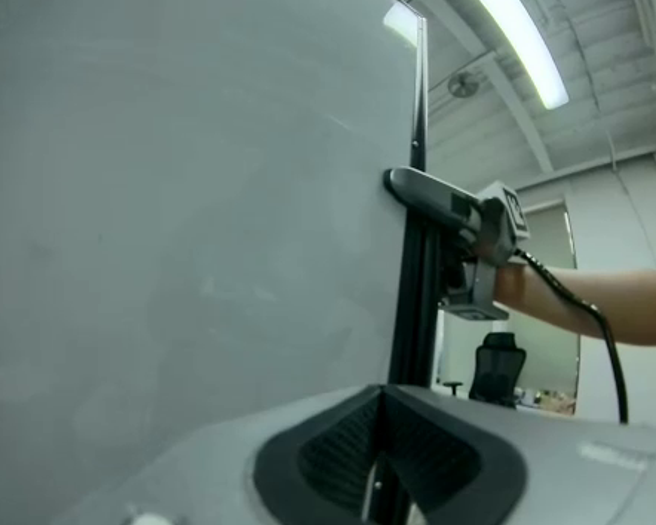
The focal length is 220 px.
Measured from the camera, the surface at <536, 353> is 137.0 cm away.
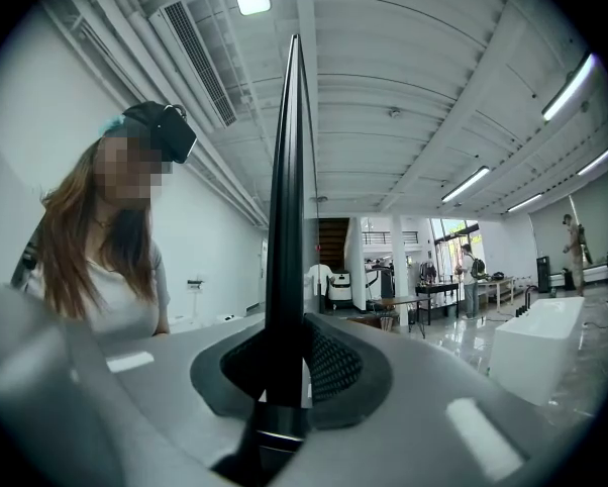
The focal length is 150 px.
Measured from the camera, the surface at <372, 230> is 418.8 cm away.
